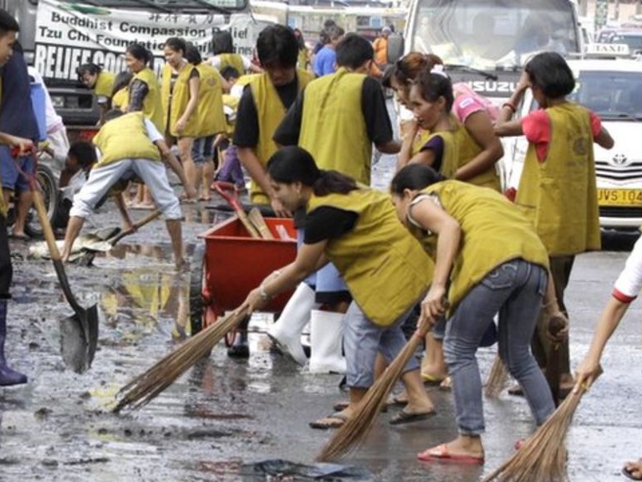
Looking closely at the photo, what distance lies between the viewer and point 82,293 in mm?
21501

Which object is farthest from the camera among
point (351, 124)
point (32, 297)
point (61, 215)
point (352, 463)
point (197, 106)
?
point (197, 106)

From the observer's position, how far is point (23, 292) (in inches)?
838

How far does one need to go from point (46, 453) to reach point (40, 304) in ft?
24.4

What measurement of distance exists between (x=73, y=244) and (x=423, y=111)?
29.6 feet

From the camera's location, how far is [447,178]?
50.4 ft

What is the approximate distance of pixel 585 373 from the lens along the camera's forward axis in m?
12.2

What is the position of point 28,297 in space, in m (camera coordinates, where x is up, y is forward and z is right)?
(-0.37, 20.90, -1.91)

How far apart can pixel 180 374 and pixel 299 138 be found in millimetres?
2821

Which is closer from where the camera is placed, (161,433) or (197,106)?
(161,433)

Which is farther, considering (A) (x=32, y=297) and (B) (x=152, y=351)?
(A) (x=32, y=297)

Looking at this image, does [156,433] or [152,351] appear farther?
[152,351]

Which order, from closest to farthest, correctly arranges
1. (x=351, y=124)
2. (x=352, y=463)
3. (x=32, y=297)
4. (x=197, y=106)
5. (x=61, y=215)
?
(x=352, y=463)
(x=351, y=124)
(x=32, y=297)
(x=61, y=215)
(x=197, y=106)

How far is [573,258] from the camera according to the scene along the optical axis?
15895mm

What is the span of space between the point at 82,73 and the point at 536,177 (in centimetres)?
1864

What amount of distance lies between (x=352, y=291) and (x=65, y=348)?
2.31 m

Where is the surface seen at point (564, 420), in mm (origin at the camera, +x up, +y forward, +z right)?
(-681, 12161, 925)

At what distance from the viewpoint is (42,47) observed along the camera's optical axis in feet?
113

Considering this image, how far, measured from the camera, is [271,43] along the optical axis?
17116 millimetres

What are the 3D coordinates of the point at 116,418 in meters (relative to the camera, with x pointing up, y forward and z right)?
(-0.80, 14.35, -0.92)

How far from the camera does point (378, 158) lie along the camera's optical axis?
4156 cm

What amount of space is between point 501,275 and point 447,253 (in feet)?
0.87

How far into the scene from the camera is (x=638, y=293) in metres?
12.4
